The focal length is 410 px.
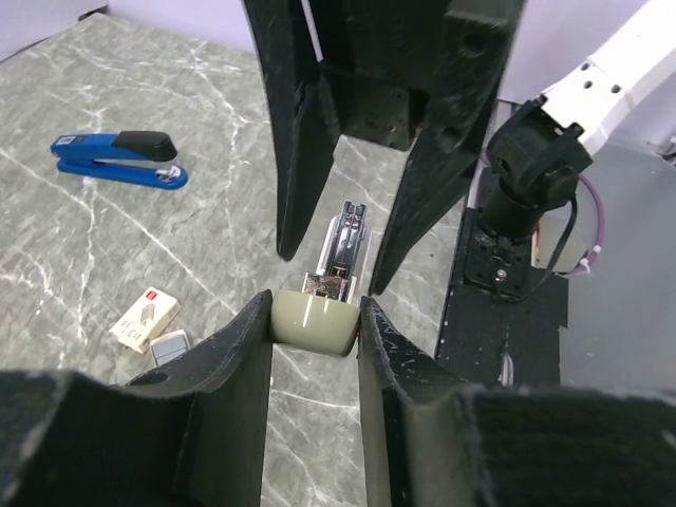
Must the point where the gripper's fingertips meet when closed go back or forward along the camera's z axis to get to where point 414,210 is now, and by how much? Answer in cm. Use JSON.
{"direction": "forward", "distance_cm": 2.1}

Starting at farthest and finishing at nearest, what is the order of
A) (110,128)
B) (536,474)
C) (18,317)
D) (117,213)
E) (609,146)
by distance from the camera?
(609,146) → (110,128) → (117,213) → (18,317) → (536,474)

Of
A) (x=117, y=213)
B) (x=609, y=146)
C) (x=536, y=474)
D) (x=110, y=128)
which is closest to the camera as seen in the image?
(x=536, y=474)

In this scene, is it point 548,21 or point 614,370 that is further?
point 548,21

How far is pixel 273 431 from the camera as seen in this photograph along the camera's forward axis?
336 mm

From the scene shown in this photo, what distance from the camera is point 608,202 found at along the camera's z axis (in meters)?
0.55

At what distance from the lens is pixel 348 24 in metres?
0.16

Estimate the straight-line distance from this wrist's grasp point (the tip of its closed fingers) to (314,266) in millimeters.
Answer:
293

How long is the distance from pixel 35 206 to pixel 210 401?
502mm

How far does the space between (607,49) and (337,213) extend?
0.30m

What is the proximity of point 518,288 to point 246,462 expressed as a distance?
40.0cm

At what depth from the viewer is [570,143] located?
14.05 inches

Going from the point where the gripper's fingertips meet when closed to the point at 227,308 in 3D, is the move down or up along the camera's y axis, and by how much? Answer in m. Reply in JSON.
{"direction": "down", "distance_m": 0.033}

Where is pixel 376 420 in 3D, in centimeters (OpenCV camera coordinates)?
(0.7, 3.0, 7.5)

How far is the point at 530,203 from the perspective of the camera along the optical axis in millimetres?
410

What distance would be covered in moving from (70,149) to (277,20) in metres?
0.43

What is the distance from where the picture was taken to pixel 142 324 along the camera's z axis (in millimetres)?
364

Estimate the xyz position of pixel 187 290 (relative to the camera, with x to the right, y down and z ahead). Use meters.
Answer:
(-0.147, 0.034, 0.408)

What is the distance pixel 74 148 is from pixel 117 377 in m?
0.28

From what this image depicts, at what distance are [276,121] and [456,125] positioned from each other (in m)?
0.07

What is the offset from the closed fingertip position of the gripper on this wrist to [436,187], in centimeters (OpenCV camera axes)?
(4.7, -4.6, 2.1)

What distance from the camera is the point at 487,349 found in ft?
1.30

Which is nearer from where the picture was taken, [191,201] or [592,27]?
[191,201]

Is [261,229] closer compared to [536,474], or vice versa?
[536,474]

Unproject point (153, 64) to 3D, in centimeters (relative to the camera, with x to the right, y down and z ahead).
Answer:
(-29.0, -30.4, 65.1)

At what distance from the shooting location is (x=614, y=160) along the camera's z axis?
60.9cm

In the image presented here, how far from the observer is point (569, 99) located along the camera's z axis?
360 mm
